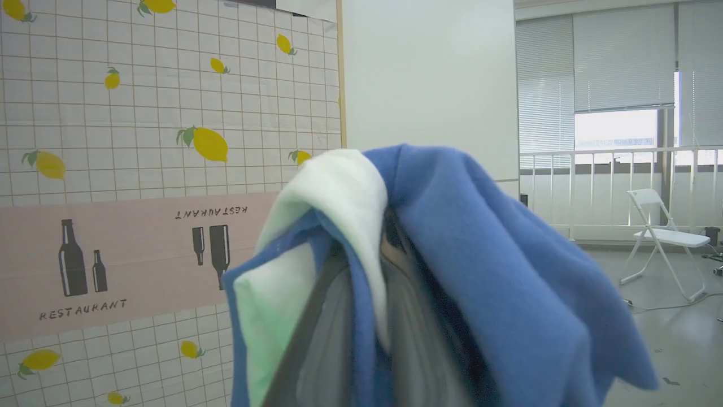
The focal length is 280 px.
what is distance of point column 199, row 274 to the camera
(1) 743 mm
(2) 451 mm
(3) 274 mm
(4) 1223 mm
(1) 743 mm

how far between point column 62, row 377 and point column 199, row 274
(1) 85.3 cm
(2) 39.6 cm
(2) 39.6 cm

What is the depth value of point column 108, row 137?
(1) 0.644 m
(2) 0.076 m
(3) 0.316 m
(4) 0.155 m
(1) 0.644 m

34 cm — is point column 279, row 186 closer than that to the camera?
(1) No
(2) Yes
(1) No

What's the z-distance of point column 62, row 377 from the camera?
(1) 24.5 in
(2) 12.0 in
(1) 24.5 in

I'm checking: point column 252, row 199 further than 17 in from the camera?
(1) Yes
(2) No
(1) Yes

